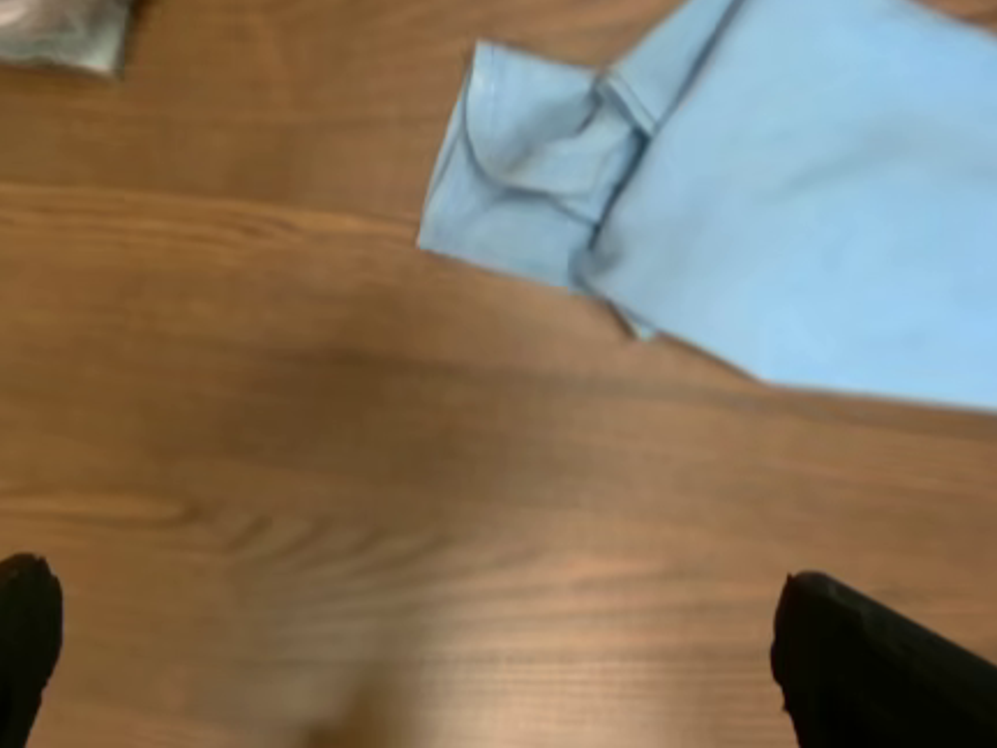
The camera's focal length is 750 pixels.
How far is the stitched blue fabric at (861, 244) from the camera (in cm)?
34.3
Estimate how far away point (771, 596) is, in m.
0.37
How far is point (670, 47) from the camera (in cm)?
34.1
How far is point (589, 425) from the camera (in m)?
0.37
